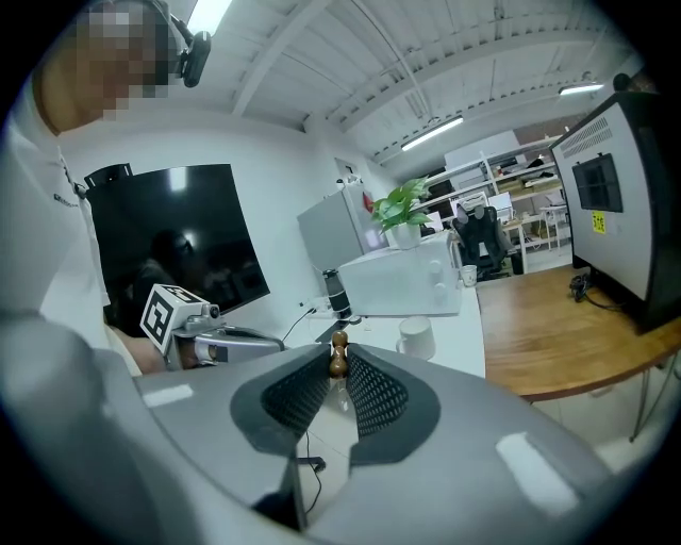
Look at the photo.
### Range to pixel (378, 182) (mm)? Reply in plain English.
The camera's distance to pixel (378, 182) comes out to 3081 mm.

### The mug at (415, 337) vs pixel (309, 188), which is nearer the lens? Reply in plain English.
From the camera's viewpoint, the closer of the mug at (415, 337) and pixel (309, 188) is the mug at (415, 337).

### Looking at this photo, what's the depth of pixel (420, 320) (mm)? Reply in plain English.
The distance between the lens and pixel (420, 320) is 383 mm.

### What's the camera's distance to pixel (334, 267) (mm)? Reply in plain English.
From the lens, pixel (334, 267) is about 1289 mm away.

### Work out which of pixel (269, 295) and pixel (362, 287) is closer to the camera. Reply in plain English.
Of pixel (362, 287) and pixel (269, 295), the one nearer the lens is pixel (362, 287).

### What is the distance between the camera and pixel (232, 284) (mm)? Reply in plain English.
The range from the camera to pixel (232, 284) is 615 mm.

